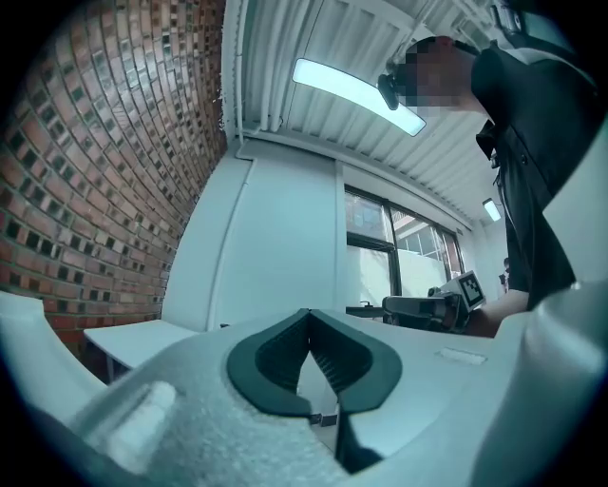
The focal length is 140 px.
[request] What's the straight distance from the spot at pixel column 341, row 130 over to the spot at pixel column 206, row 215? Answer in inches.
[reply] 69.3 inches
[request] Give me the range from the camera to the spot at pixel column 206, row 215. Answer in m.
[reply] 1.029 metres
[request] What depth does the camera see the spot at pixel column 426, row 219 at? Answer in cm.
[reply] 232.9 centimetres
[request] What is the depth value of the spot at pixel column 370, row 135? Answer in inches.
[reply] 58.4 inches
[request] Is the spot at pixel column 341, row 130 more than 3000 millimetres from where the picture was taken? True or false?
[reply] false
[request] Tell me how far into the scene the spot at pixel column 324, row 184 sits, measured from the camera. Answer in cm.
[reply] 147.2 centimetres
